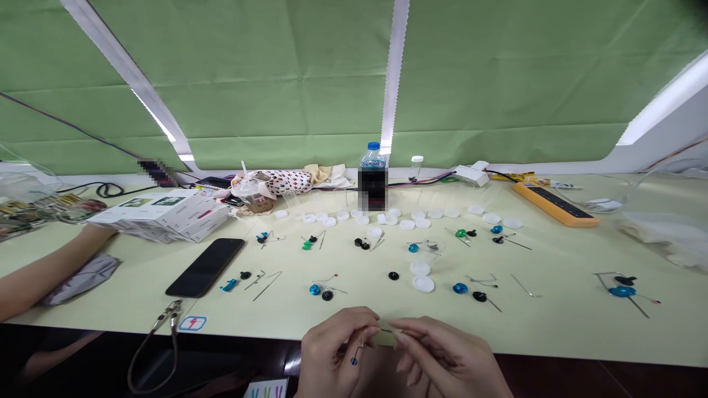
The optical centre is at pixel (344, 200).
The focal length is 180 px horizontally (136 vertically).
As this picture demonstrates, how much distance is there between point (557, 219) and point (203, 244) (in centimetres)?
91.0

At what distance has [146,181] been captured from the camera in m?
0.64

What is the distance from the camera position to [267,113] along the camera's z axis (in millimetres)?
549

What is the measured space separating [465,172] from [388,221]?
0.36 m

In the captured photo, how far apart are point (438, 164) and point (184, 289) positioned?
2.634 feet

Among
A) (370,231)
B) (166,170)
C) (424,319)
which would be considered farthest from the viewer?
(166,170)

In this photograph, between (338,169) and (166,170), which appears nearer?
(338,169)

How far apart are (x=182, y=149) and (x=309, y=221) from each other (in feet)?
2.35

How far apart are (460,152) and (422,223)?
36.1 cm

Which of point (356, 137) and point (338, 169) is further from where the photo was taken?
point (338, 169)

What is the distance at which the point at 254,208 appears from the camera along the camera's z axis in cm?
52.8

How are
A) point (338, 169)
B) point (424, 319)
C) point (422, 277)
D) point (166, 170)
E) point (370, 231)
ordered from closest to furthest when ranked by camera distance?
1. point (424, 319)
2. point (422, 277)
3. point (370, 231)
4. point (338, 169)
5. point (166, 170)

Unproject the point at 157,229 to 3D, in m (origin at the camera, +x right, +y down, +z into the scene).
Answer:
(-0.468, 0.097, 0.439)

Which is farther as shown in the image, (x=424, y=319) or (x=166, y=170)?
(x=166, y=170)

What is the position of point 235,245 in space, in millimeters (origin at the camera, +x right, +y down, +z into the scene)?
(-264, 148, 427)

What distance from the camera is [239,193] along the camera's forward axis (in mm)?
484

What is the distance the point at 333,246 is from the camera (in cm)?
41.6

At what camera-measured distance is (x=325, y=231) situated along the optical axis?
46.3cm

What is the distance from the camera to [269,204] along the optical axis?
1.802 feet

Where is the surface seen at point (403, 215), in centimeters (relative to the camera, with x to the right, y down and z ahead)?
(16.4, 5.6, 48.8)

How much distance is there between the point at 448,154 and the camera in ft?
1.92

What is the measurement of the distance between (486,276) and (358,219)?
0.30 meters

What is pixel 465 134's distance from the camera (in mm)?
535
